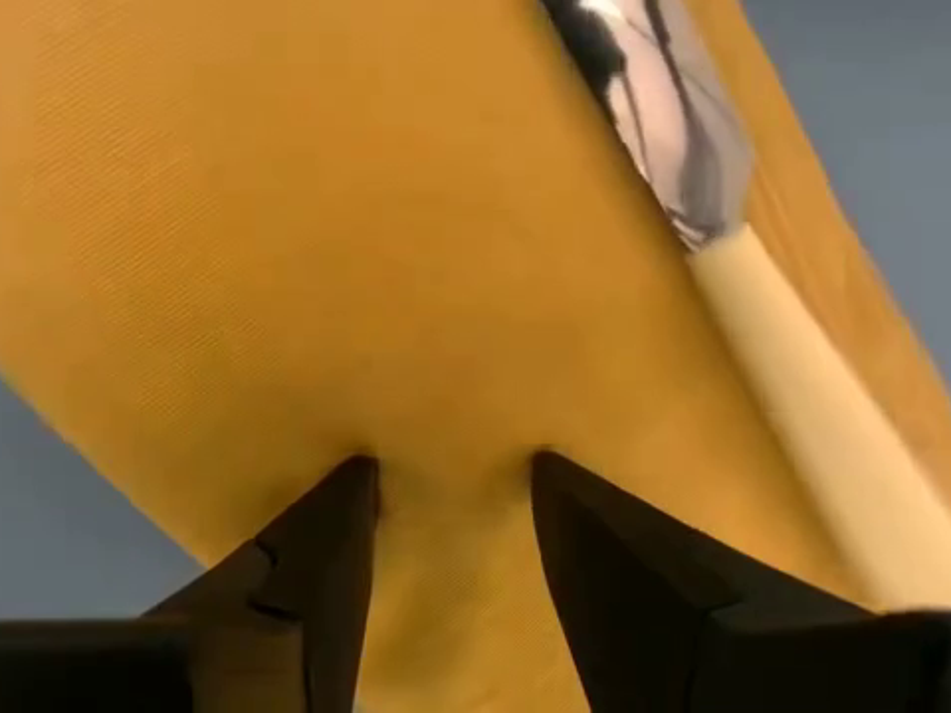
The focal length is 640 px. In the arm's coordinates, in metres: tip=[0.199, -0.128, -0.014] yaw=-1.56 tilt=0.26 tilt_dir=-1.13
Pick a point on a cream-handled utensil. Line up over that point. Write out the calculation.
Cream-handled utensil: at (779, 339)
Going straight down, the gripper lands at: (447, 474)
Gap right in the picture ≈ 0.050 m
Gap up in the picture ≈ 0.024 m
Picture right, in the arm's axes = (cos(yaw), sin(yaw)) = (cos(-1.56), sin(-1.56)) = (0.011, -1.000)
Picture up, in the arm's axes = (-sin(yaw), cos(yaw)) = (1.000, 0.011)
Move = gap right × picture right + gap up × picture up = 0.050 × (0.011, -1.000) + 0.024 × (1.000, 0.011) = (0.025, -0.050) m
New position = tip + move = (0.199, -0.128) + (0.025, -0.050) = (0.224, -0.178) m
Length of the move = √(0.025² + (-0.050)²) = 0.056 m
Already lined up (within 0.02 m)? 0.056 ≥ 0.02, so no
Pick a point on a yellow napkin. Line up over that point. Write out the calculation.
Yellow napkin: at (454, 446)
Going straight down, the gripper lands at: (447, 474)
Gap right in the picture ≈ 0.000 m
Gap up in the picture ≈ 0.007 m
Picture right, in the arm's axes = (cos(yaw), sin(yaw)) = (cos(-1.56), sin(-1.56)) = (0.011, -1.000)
Picture up, in the arm's axes = (-sin(yaw), cos(yaw)) = (1.000, 0.011)
Move = gap right × picture right + gap up × picture up = 0.000 × (0.011, -1.000) + 0.007 × (1.000, 0.011) = (0.007, 0.000) m
New position = tip + move = (0.199, -0.128) + (0.007, 0.000) = (0.206, -0.128) m
Length of the move = √(0.007² + 0.000²) = 0.007 m
Already lined up (within 0.02 m)? 0.007 < 0.02, so yes
